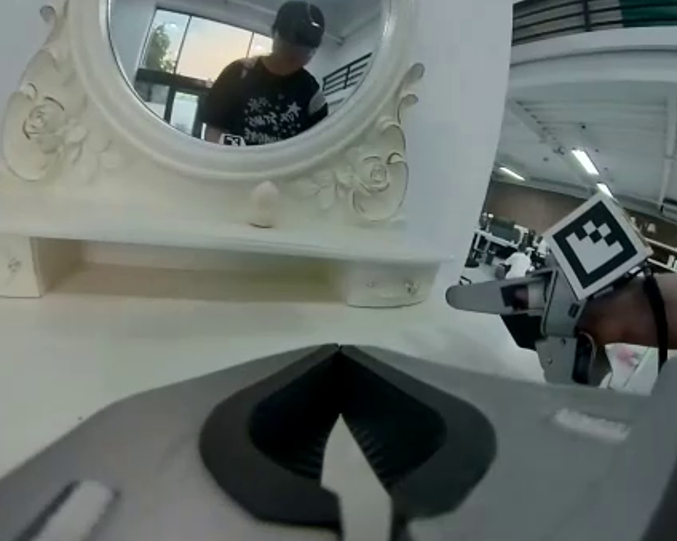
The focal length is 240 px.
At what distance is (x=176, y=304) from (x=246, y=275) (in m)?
0.12

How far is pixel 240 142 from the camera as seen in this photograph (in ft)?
0.94

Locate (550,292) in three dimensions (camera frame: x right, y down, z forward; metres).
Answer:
(0.181, 0.027, 0.172)

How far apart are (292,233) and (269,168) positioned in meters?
0.10

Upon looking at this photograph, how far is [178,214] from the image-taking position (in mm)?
270

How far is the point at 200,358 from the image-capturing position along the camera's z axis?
20.4cm

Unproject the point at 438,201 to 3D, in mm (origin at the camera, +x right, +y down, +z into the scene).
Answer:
(240, -158, 533)

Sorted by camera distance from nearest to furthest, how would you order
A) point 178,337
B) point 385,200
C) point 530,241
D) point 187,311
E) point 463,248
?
point 178,337 → point 187,311 → point 385,200 → point 463,248 → point 530,241

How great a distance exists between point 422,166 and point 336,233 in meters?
0.27

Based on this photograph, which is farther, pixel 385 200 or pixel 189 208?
pixel 385 200

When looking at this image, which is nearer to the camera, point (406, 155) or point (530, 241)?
point (406, 155)

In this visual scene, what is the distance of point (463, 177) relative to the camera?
1.782 feet

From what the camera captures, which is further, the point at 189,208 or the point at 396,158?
the point at 396,158

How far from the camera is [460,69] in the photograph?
0.40 m

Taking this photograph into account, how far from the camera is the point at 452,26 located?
34.4 cm

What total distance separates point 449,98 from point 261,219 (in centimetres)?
49.1

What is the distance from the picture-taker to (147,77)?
8.36 inches

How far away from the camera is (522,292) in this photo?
20.1 cm

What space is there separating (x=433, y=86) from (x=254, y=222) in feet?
1.51

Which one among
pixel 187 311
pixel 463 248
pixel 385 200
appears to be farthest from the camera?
pixel 463 248

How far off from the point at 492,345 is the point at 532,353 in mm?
76

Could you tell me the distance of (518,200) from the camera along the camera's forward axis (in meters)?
3.79

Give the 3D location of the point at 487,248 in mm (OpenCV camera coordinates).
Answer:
(2759, -333, 4056)
